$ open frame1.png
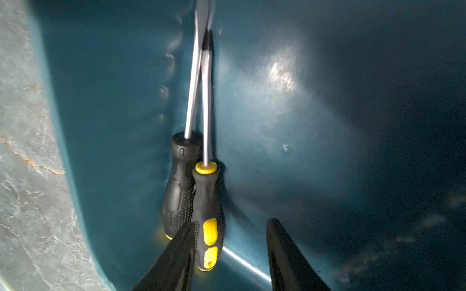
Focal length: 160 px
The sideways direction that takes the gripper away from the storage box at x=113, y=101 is right.
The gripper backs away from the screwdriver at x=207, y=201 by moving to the right.
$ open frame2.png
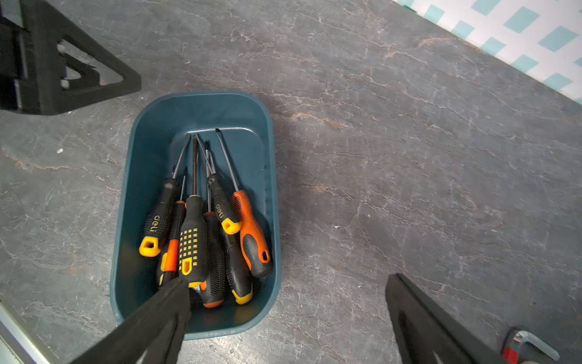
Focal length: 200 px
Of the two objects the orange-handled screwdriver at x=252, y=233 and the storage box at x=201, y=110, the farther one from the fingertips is the storage box.
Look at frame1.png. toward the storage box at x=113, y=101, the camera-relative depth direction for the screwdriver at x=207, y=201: closer
